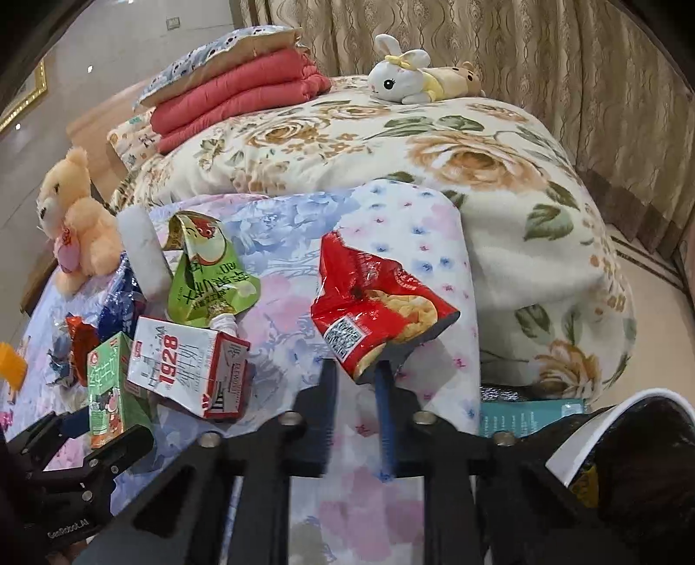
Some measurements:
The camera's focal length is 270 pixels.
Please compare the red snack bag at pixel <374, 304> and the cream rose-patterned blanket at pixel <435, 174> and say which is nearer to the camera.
The red snack bag, it seems.
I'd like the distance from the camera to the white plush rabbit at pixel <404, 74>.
About 438mm from the camera.
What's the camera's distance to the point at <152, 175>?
Around 572mm.
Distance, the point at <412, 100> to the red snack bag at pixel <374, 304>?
~594mm
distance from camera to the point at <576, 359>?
The camera is 249mm from the point at <576, 359>.
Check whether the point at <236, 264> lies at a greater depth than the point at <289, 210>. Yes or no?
No
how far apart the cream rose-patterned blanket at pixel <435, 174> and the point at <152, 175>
Estimated: 793mm.
